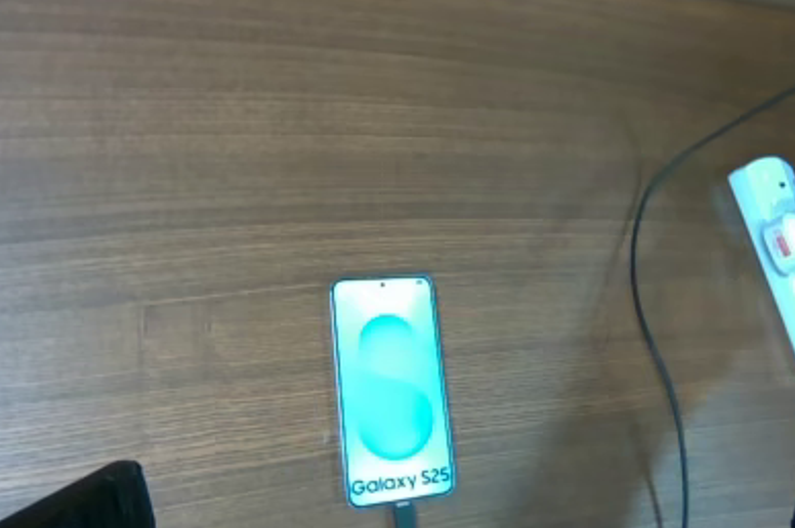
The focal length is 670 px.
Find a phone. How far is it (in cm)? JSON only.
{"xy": [398, 451], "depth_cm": 42.8}
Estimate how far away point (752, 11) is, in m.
0.691
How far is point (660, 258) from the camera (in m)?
0.557
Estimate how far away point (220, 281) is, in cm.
42.3
